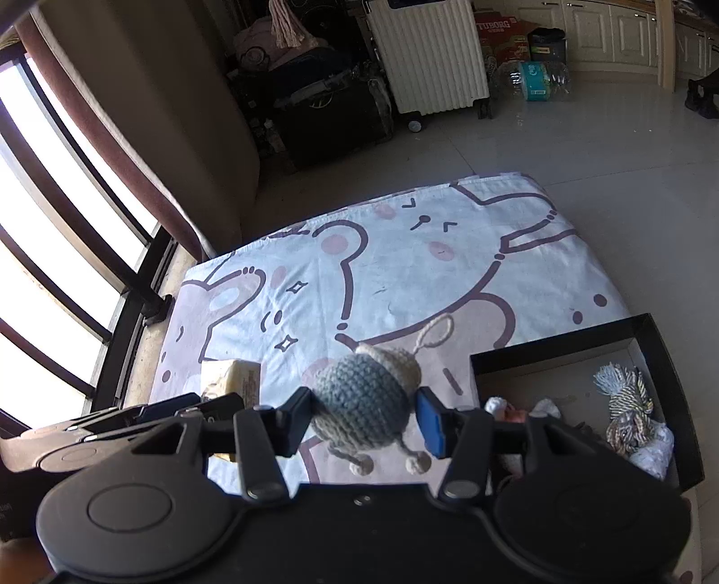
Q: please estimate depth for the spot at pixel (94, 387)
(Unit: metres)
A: around 0.461 m
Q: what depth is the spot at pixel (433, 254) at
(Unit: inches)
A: around 18.0 in
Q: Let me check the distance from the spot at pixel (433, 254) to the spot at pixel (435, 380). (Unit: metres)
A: around 0.190 m
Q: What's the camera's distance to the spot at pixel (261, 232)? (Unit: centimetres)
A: around 94.7 cm
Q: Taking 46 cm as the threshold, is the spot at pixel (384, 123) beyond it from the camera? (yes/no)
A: yes
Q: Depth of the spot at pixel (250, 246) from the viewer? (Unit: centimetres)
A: around 60.6 cm
